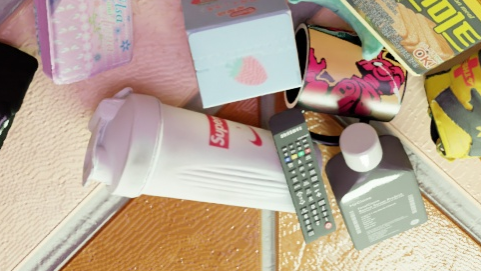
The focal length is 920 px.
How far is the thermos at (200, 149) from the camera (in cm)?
87.7
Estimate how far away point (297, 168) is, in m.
0.856
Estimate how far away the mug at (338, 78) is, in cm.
88.2
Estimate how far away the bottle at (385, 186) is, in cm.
90.3
